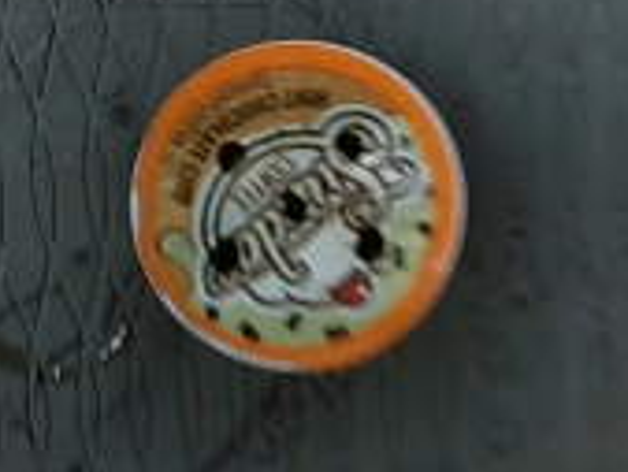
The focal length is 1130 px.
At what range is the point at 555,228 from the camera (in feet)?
0.721

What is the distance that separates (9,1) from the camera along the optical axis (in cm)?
20.8

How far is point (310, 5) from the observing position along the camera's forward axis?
0.694 ft

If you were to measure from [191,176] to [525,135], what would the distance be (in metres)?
0.074

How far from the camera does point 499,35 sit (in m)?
0.214

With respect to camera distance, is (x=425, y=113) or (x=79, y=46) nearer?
(x=425, y=113)

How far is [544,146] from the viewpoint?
21.8 cm

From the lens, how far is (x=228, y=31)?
0.694ft

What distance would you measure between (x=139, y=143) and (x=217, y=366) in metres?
0.046

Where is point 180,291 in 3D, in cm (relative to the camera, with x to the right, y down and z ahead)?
(-2.1, 0.9, 17.4)

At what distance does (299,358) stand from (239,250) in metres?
0.019

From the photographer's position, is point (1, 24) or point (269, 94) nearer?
point (269, 94)

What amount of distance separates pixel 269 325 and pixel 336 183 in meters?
0.024

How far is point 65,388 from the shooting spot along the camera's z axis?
0.220 metres

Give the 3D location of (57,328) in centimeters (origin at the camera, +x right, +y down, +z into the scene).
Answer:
(-5.0, 1.8, 21.9)

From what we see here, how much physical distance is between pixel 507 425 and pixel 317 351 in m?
0.065

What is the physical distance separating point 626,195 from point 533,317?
0.029 m

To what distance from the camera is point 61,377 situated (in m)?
0.220

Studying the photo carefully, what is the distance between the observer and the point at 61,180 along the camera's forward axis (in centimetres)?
21.5

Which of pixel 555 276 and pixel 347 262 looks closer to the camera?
pixel 347 262

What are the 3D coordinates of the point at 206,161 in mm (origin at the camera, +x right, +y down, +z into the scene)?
(-17, -11, 173)
